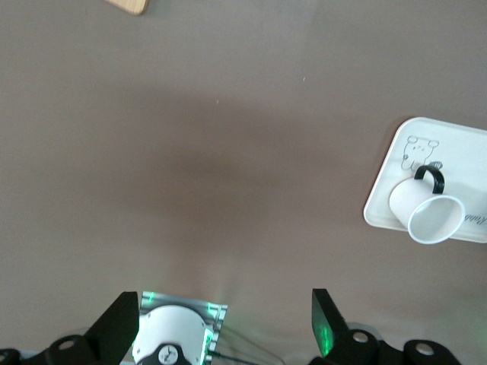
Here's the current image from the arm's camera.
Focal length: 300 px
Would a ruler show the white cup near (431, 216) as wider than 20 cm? No
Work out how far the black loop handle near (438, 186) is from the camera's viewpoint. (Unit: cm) 47.1 cm
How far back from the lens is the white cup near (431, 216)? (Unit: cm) 53.6 cm
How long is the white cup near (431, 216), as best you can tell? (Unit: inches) 4.7 in
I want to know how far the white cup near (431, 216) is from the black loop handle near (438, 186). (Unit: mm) 91 mm
